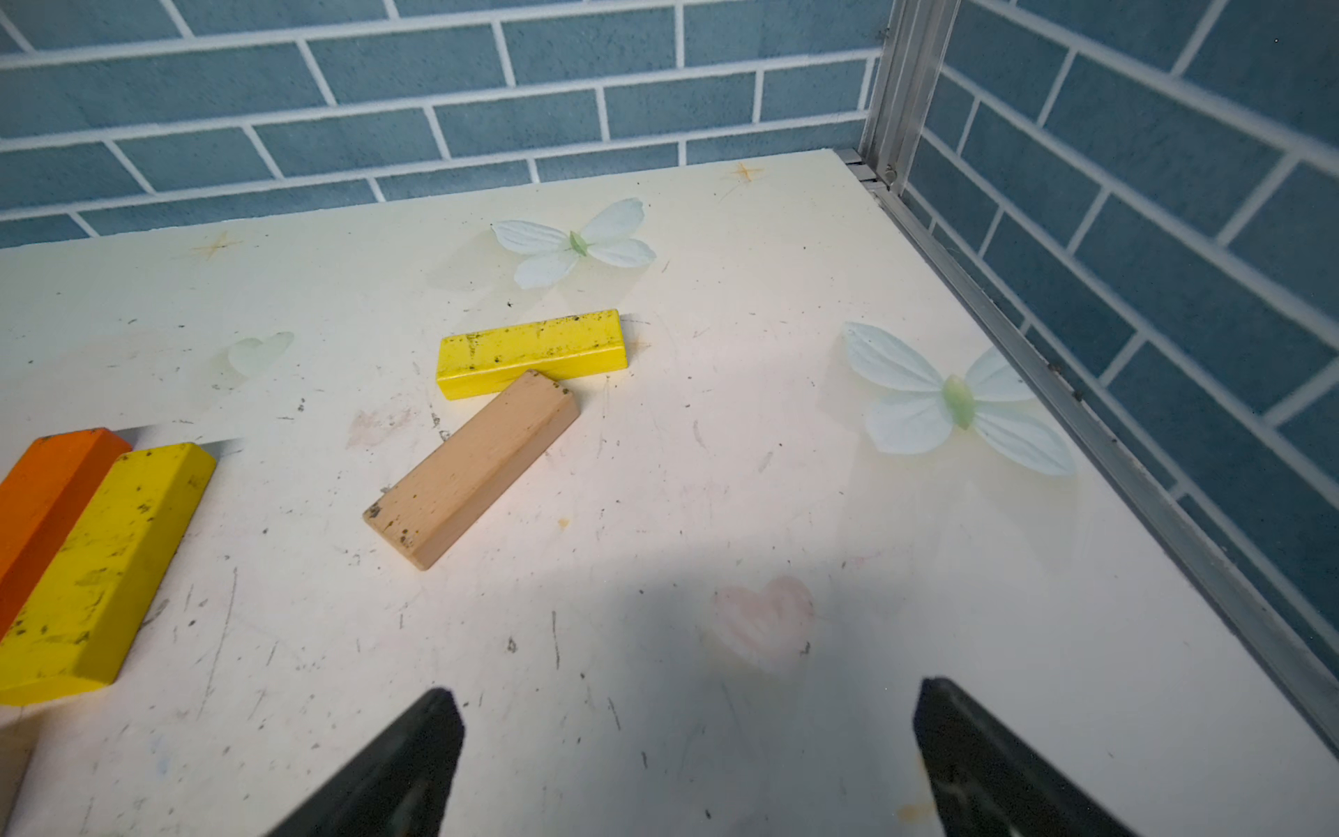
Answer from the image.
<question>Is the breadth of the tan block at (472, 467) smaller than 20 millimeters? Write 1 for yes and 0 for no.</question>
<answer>0</answer>
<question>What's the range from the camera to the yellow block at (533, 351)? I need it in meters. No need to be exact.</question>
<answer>0.23</answer>
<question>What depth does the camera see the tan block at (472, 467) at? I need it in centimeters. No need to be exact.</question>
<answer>19</answer>
